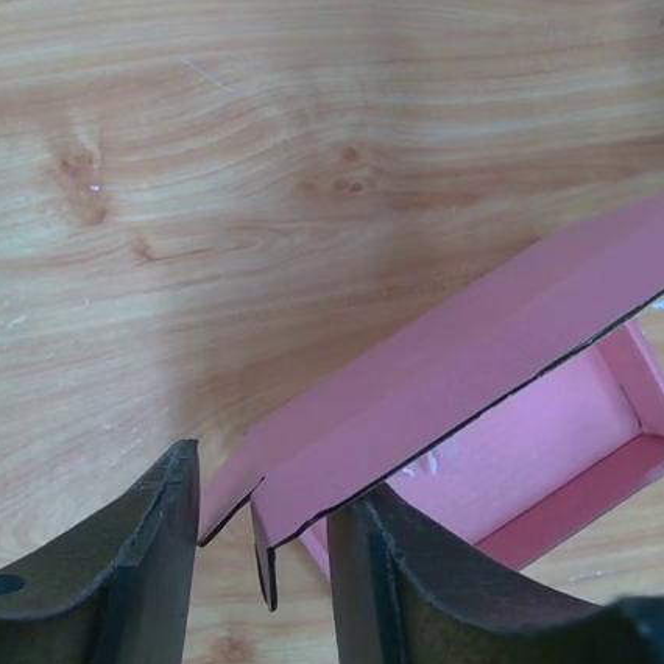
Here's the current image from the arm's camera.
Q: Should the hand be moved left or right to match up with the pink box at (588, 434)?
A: Right
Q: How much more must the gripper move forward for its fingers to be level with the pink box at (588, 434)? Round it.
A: 6 cm
